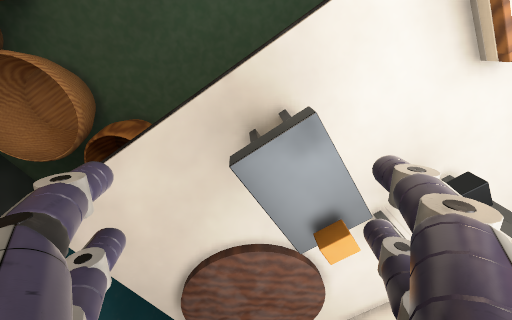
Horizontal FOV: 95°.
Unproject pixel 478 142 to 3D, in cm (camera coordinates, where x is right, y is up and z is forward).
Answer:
(53.0, 4.2, 55.7)

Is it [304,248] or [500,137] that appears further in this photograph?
[500,137]

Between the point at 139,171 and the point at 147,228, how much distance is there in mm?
165

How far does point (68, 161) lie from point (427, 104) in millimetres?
1839

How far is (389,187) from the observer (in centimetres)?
16.6

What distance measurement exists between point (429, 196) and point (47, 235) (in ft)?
0.559

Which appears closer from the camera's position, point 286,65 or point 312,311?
point 286,65

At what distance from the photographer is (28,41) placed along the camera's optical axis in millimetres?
1188

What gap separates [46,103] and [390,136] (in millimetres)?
1693

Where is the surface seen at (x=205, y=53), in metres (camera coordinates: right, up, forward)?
(-0.274, 0.578, 1.270)

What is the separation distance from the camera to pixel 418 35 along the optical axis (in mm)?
446

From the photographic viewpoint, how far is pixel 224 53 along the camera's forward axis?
127.7cm

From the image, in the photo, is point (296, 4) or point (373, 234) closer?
point (373, 234)

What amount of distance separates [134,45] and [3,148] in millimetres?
822

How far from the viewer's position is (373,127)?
52.1cm

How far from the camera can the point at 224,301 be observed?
2.263ft

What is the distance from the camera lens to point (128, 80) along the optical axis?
4.267 ft

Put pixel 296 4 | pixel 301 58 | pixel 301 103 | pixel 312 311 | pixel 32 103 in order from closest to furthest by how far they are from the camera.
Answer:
pixel 301 58
pixel 301 103
pixel 312 311
pixel 296 4
pixel 32 103

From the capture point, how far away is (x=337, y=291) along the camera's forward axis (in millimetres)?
762

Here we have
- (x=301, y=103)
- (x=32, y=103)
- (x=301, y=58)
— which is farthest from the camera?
(x=32, y=103)

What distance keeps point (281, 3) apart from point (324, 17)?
3.102ft

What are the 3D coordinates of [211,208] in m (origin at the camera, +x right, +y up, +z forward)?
(-0.111, -0.121, 0.584)

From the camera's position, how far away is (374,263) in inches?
28.19
